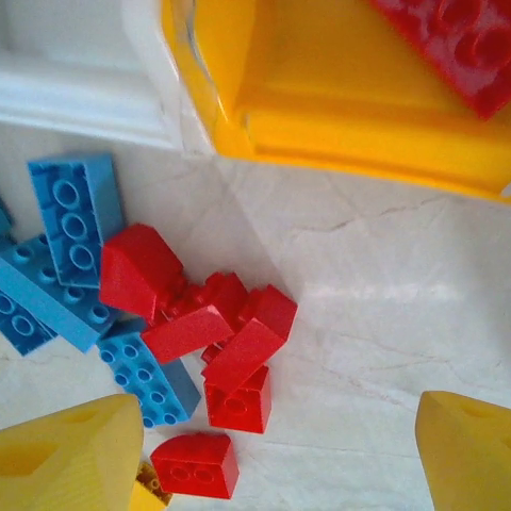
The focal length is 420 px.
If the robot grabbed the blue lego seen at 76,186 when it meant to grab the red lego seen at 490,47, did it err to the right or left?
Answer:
left
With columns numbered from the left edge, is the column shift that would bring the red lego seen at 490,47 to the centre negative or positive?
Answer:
negative
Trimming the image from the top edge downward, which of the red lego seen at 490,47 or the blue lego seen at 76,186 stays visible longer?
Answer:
the blue lego
